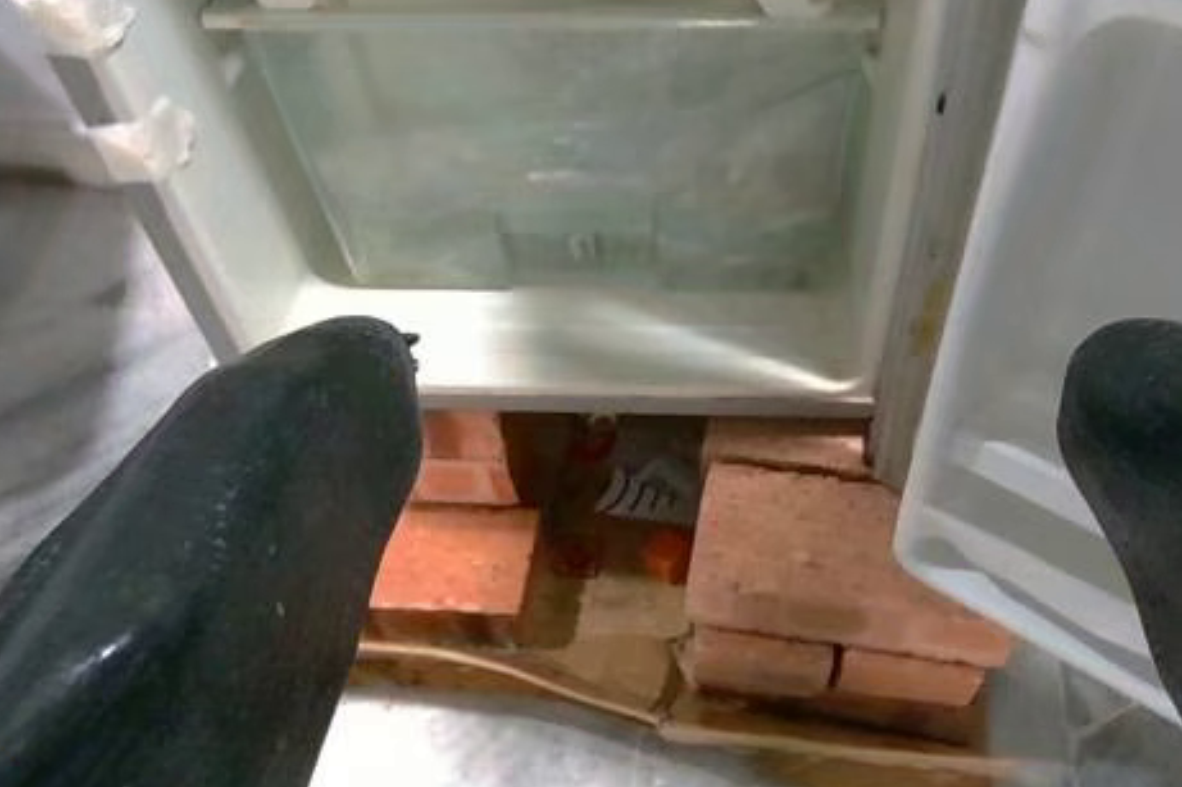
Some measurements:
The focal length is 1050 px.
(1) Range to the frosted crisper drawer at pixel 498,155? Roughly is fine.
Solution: About 0.65 metres
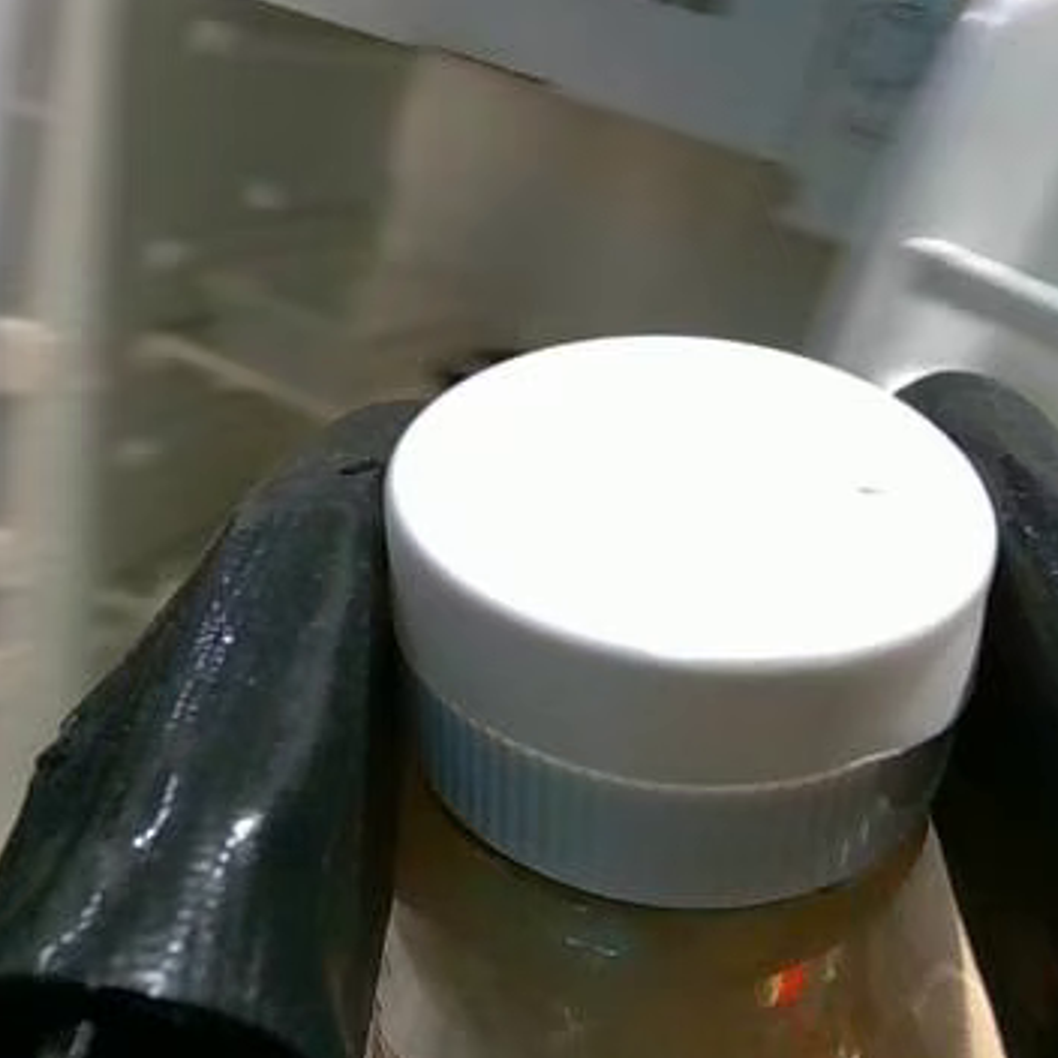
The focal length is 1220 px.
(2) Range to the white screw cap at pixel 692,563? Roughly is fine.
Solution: About 0.07 metres
